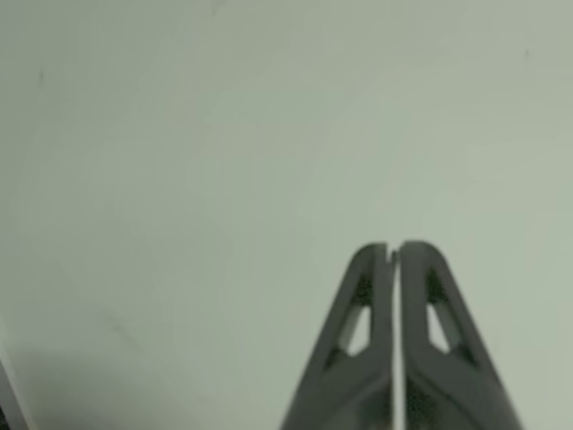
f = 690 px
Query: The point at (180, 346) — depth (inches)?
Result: 30.6 in
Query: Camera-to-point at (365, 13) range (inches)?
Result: 21.8 in
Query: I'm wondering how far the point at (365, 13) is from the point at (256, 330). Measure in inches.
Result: 14.3 in
